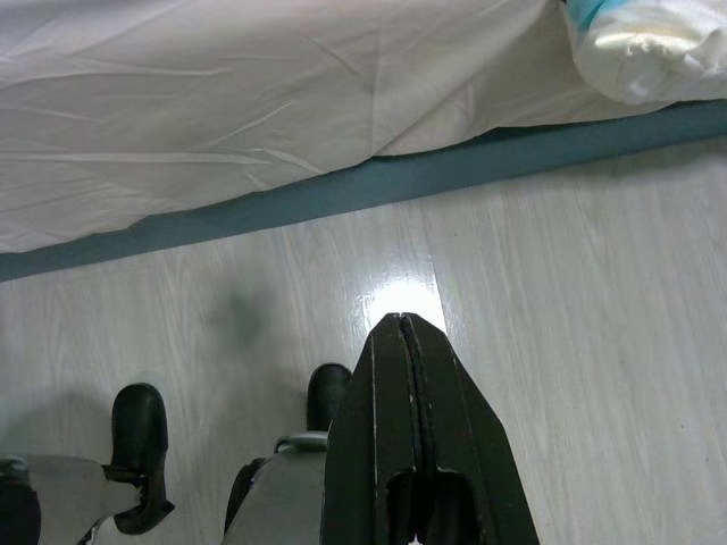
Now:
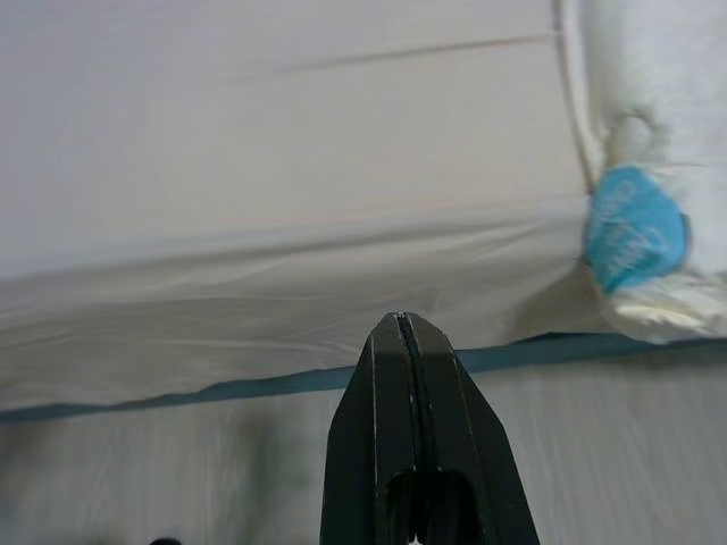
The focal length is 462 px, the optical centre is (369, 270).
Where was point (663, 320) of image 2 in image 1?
[651, 45]
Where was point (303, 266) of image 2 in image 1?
[198, 21]
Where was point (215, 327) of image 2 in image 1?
[111, 129]
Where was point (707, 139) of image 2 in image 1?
out of view
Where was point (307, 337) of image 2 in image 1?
[232, 141]
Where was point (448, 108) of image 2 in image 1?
out of view
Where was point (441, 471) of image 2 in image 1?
on the gripper
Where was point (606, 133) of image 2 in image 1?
out of view
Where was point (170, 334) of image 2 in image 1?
[57, 143]
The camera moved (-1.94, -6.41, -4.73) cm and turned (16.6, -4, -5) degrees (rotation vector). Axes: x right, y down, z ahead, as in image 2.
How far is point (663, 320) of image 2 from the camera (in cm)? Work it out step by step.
Match in image 1: (651, 45)
Lens distortion: small
Without the rotation = (651, 45) rotated by (-16.6, 4, 5) degrees = (683, 212)
Parallax in y = 212 - 320 = -108 px
Pixels from centre = 212 - 270 = -58 px
Depth = (focal length * move down - pixels from centre * move ahead) / parallax = (462 * (-6.41) - (-58) * (-4.73)) / (-108) = (-2961.42 - 274.34) / (-108) = -3235.76 / (-108) = 30.0 cm
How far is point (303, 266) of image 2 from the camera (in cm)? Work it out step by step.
Match in image 1: (198, 21)
Lens distortion: small
Without the rotation = (198, 21) rotated by (-16.6, 4, 5) degrees = (263, 167)
Parallax in y = 167 - 266 = -99 px
Pixels from centre = 167 - 270 = -103 px
Depth = (focal length * move down - pixels from centre * move ahead) / parallax = (462 * (-6.41) - (-103) * (-4.73)) / (-99) = (-2961.42 - 487.19) / (-99) = -3448.61 / (-99) = 34.8 cm
